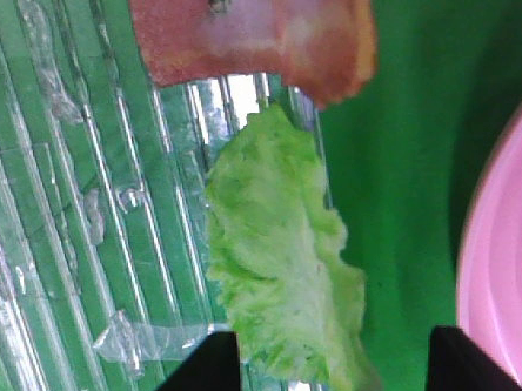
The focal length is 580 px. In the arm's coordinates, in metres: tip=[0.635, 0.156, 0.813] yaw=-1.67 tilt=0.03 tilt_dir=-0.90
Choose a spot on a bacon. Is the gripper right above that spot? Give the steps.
Bacon: pixel (219, 33)
Where the gripper would land: (329, 371)
Gap right in the picture ≈ -0.031 m
Gap up in the picture ≈ 0.063 m
Picture right, in the arm's axes = (cos(yaw), sin(yaw)) = (cos(-1.67), sin(-1.67)) = (-0.099, -0.995)
Picture up, in the arm's axes = (-sin(yaw), cos(yaw)) = (0.995, -0.099)
Move = gap right * picture right + gap up * picture up = -0.031 * (-0.099, -0.995) + 0.063 * (0.995, -0.099) = (0.066, 0.025) m
Target = tip + move = (0.635, 0.156) + (0.066, 0.025) = (0.701, 0.181) m
Distance to move = sqrt(0.066^2 + 0.025^2) = 0.071 m
Lined up (within 0.02 m)? 0.071 >= 0.02, so no
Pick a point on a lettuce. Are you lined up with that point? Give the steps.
Lettuce: pixel (292, 297)
Where the gripper would land: (329, 371)
Gap right in the picture ≈ -0.010 m
Gap up in the picture ≈ -0.021 m, after correcting for the viewing angle (in raw pixels, the point is above the landing spot)
Picture right, in the arm's axes = (cos(yaw), sin(yaw)) = (cos(-1.67), sin(-1.67)) = (-0.099, -0.995)
Picture up, in the arm's axes = (-sin(yaw), cos(yaw)) = (0.995, -0.099)
Move = gap right * picture right + gap up * picture up = -0.010 * (-0.099, -0.995) + (-0.021) * (0.995, -0.099) = (-0.020, 0.012) m
Target = tip + move = (0.635, 0.156) + (-0.020, 0.012) = (0.615, 0.168) m
Distance to move = sqrt((-0.020)^2 + 0.012^2) = 0.023 m
Lined up (within 0.02 m)? 0.023 >= 0.02, so no
